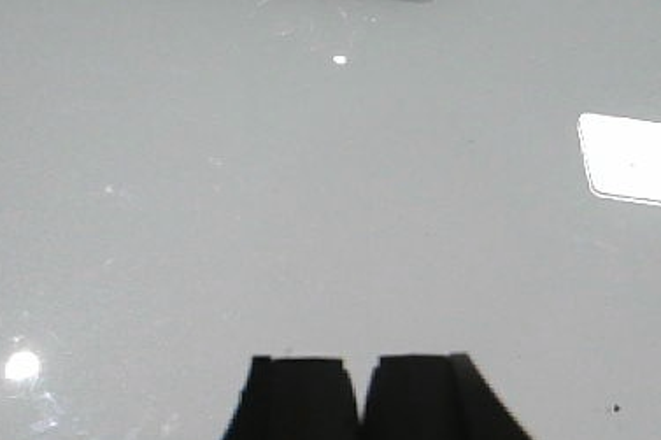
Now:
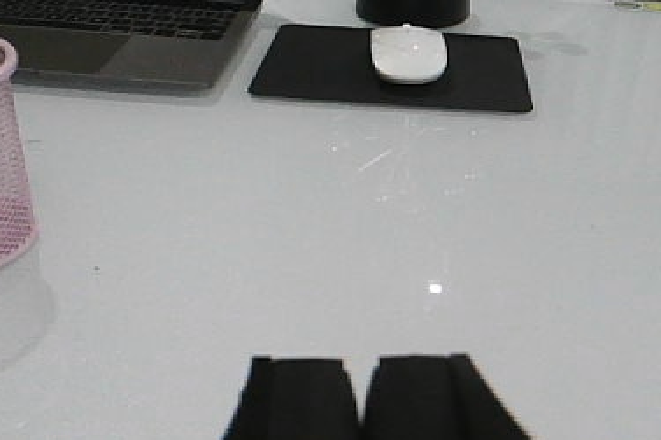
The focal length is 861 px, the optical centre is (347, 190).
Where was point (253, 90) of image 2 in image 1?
out of view
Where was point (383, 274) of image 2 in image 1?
[270, 189]
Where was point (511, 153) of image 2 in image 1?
[407, 43]
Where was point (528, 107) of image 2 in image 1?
out of view
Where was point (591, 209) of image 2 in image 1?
[477, 115]
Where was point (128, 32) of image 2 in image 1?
out of view
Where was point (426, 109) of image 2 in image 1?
out of view
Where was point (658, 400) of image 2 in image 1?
[509, 331]
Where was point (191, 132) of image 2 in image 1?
[77, 0]
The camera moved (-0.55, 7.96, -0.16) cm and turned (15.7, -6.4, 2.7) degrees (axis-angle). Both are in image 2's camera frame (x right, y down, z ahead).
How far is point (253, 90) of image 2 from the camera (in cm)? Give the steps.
In image 1: out of view, so can't triangulate
Depth by eye ~ 63.1 cm
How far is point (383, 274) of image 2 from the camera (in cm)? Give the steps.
In image 1: (270, 189)
Lens distortion: small
Corrected for the turn = (270, 189) rotated by (-15.7, 6.4, -2.7) degrees = (372, 432)
Shift in y = 432 - 274 = 158 px
Pixels from centre = 432 - 190 = 242 px
Depth = (focal length * move down - pixels from centre * move ahead) / shift = (861 * 7.96 - 242 * (-0.16)) / 158 = (6853.56 - (-38.72)) / 158 = 6892.28 / 158 = 43.6 cm
